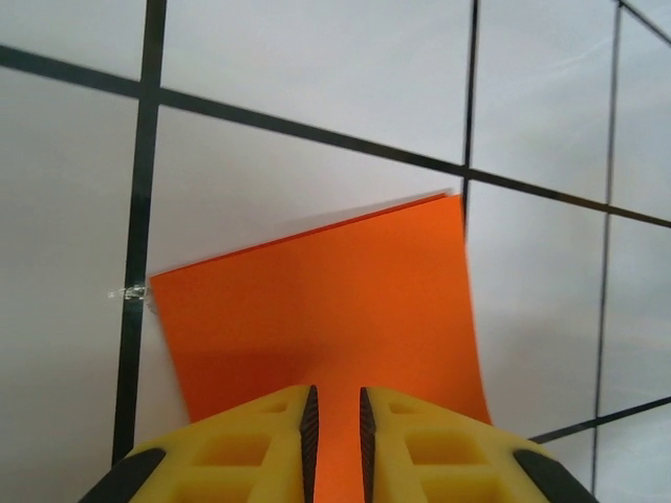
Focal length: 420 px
real distance the sheet near <325, 304> to the point at <56, 423>: 2.5 inches
the sheet near <325, 304> depth (from camera): 4.4 inches
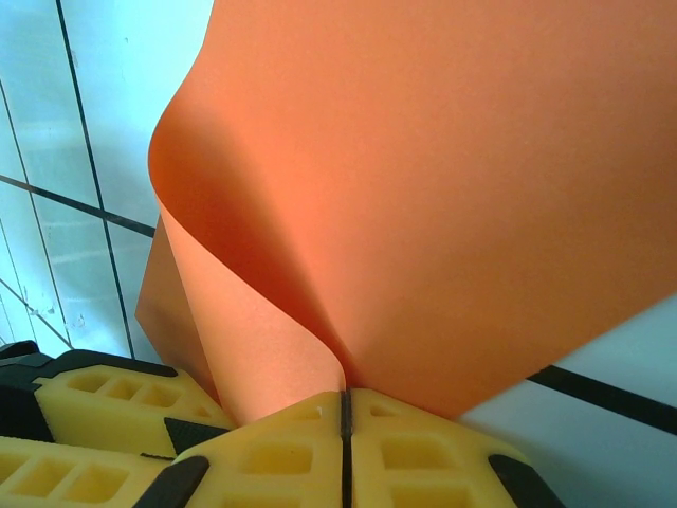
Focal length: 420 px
real distance the point at <404, 465> to the sheet near <444, 191>: 1.9 inches
the sheet near <444, 191> depth (from camera): 2.6 inches
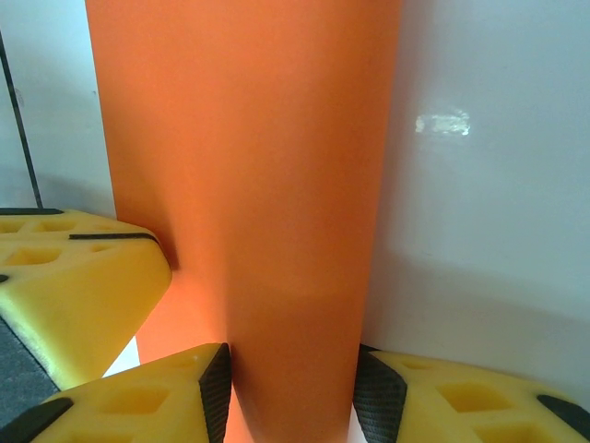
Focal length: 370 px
real distance the paper near <250, 166> to the point at <489, 349>: 2.2 inches
the paper near <250, 166> depth (from camera): 2.7 inches
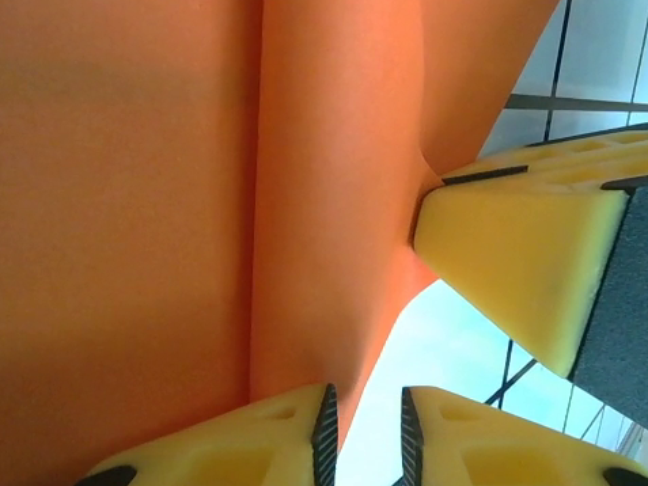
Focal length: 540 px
real distance the sheet near <174, 156> to the point at <302, 212>: 0.8 inches
the point at <491, 49> depth (from camera): 4.7 inches
